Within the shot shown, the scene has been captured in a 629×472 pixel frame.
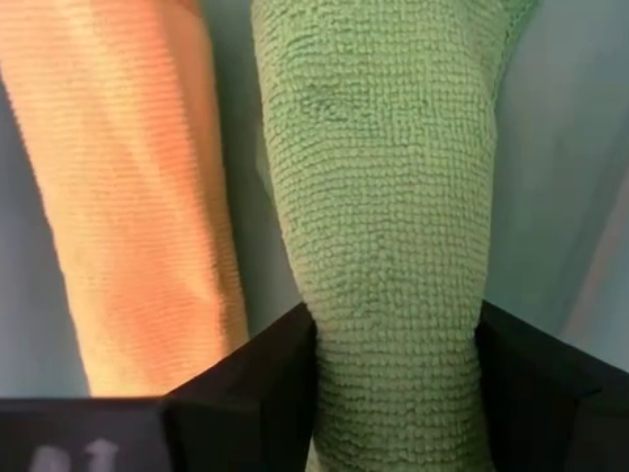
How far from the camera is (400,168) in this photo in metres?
0.084

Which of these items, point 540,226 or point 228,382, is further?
point 540,226

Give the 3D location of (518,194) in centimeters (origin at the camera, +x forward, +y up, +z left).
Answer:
(12.1, 1.2, -6.0)

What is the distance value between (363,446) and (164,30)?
0.101 m

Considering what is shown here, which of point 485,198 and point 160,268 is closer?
point 485,198

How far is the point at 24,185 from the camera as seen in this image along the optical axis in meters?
0.170

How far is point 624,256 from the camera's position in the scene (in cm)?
11.5

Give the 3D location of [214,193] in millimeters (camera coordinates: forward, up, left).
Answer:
(120, 12, 27)

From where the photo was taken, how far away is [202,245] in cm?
12.0

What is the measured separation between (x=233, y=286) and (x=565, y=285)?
100mm

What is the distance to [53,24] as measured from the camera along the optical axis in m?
0.101

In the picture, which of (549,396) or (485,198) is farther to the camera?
(485,198)

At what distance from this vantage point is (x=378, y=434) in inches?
3.21

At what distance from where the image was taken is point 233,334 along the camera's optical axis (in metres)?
0.132

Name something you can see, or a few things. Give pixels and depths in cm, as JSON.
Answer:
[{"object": "orange towel", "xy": [121, 197], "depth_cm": 11.6}, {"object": "rolled lime green towel", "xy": [381, 197], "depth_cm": 8.3}]

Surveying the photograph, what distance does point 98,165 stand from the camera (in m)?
0.113

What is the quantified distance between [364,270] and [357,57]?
0.143ft

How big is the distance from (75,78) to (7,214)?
98mm
